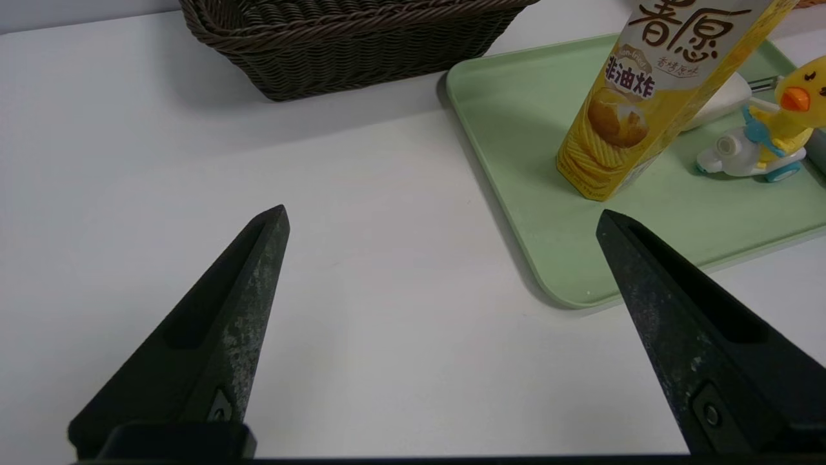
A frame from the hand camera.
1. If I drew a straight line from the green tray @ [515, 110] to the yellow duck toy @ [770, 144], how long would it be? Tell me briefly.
Straight-line distance, the green tray @ [515, 110] to the yellow duck toy @ [770, 144]: 21.0 centimetres.
